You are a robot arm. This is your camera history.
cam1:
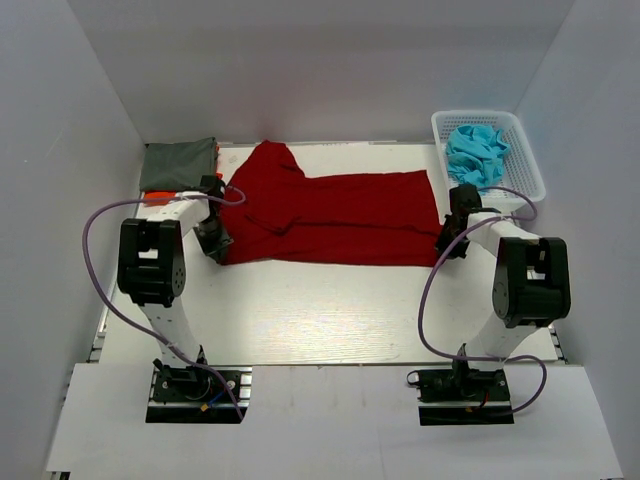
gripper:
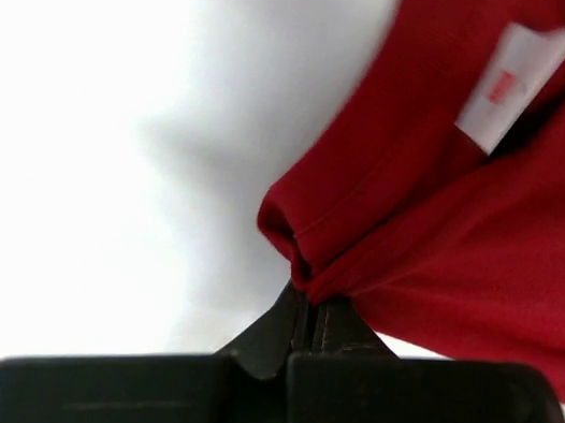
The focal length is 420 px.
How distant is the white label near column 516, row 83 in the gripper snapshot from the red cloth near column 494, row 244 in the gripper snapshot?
5 centimeters
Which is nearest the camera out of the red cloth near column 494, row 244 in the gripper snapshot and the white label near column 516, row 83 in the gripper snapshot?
the white label
